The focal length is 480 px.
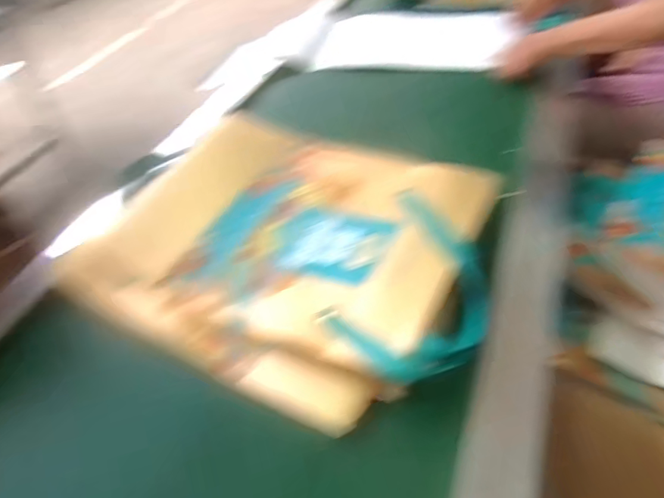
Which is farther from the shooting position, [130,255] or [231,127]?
[231,127]

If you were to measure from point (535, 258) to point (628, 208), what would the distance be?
0.482 feet

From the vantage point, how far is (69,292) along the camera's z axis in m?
0.607

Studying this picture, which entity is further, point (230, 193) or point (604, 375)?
point (230, 193)

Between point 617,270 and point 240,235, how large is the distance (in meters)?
0.477

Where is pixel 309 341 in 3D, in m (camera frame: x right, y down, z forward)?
(-0.024, 0.099, 0.514)

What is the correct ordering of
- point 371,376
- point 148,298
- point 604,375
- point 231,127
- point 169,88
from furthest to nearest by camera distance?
point 169,88, point 231,127, point 148,298, point 604,375, point 371,376

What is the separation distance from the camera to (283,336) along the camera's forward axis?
528 mm

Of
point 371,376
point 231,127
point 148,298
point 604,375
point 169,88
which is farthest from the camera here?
point 169,88

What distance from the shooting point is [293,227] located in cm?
63.1

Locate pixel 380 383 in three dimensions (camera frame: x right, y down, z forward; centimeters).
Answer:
(4.8, 13.4, 47.5)

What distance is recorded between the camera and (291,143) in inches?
30.10

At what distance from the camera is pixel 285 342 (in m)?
0.522

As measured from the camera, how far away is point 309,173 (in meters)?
0.709

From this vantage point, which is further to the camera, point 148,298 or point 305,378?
point 148,298

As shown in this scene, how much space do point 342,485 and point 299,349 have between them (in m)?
0.172

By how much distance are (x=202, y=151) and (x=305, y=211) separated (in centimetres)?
18.4

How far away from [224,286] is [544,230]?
0.399 m

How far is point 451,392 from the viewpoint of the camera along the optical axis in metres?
0.580

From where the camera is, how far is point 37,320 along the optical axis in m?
0.597

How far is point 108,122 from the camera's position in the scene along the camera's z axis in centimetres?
232.5

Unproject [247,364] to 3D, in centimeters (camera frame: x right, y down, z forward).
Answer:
(-9.0, 12.3, 51.2)

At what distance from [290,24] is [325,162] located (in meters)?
0.717
